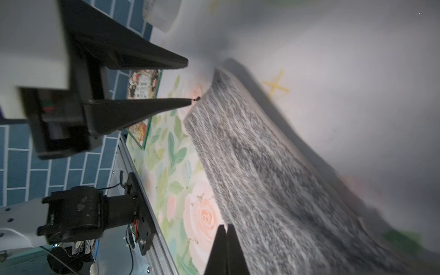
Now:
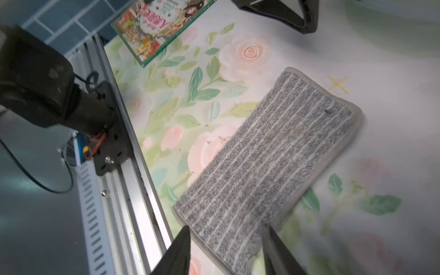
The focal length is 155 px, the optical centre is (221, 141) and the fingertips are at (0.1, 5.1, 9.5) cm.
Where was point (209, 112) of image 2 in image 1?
[185, 173]
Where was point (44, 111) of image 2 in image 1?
[88, 231]
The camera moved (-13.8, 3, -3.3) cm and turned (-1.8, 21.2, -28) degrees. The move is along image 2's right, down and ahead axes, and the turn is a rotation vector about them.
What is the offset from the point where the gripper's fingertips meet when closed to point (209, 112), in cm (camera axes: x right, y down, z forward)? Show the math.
Same point in image 1: (185, 173)
Lens distortion: small
Without the rotation = (185, 173) rotated by (1.8, -21.2, 28) degrees = (105, 134)
Shift in x = 105 - 209 = -104 px
Pixels from centre = 105 - 221 = -116 px
Depth = (focal length * move right - pixels from centre * move ahead) / shift = (155 * (-13.8) - (-116) * (-3.3)) / (-104) = (-2139 - 382.8) / (-104) = -2521.8 / (-104) = 24.2 cm
Right of the camera ~ -1.9 cm
Down from the camera ~ -4.3 cm
Offset = (right, down, depth) - fingertips = (-1.9, -4.3, 24.2) - (0.1, 5.1, 9.5) = (-2.0, -9.4, 14.7) cm
Would the fingertips close on that exact spot? no
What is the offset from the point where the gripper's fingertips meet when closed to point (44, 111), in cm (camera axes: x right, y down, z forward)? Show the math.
Same point in image 1: (88, 231)
Lens distortion: small
Without the rotation = (88, 231) rotated by (1.8, -21.2, 28) degrees = (-120, 143)
Shift in x = -120 - 44 = -164 px
Pixels from centre = -120 - 221 = -341 px
Depth = (focal length * move right - pixels from centre * move ahead) / shift = (155 * (-13.8) - (-341) * (-3.3)) / (-164) = (-2139 - 1125.3) / (-164) = -3264.3 / (-164) = 19.9 cm
Right of the camera ~ -22.9 cm
Down from the camera ~ -3.7 cm
Offset = (right, down, depth) - fingertips = (-22.9, -3.7, 19.9) - (0.1, 5.1, 9.5) = (-23.0, -8.8, 10.4) cm
Would the fingertips close on that exact spot? no
